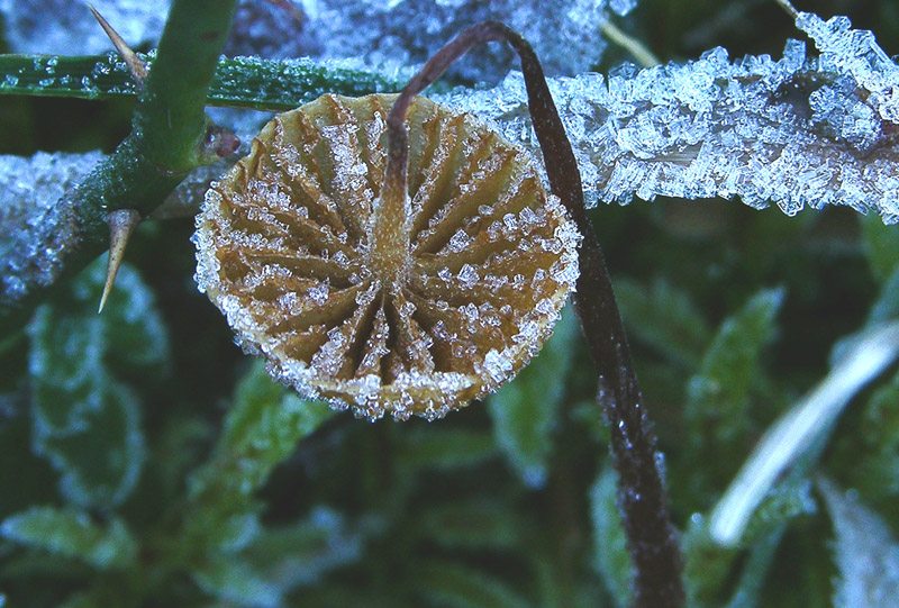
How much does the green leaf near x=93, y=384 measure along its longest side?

0.5 inches

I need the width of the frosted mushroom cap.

0.6 inches

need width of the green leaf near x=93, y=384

0.3 inches

